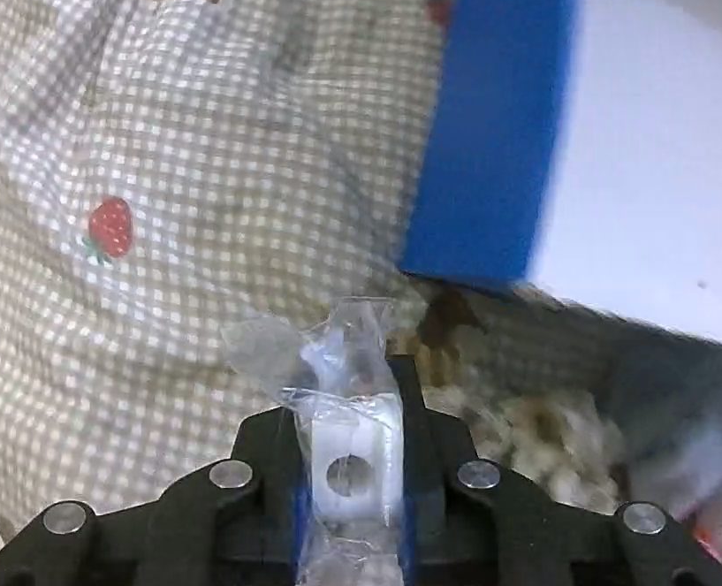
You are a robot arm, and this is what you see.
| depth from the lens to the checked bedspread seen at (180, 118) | 21.1 centimeters |
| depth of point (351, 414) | 9.3 centimeters |
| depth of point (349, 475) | 9.1 centimeters |
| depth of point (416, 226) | 21.0 centimeters |
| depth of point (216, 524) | 7.0 centimeters |
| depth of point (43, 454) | 17.4 centimeters |
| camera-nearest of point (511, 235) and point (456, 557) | point (456, 557) |
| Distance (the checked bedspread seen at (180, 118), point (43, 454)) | 14.7 centimeters |
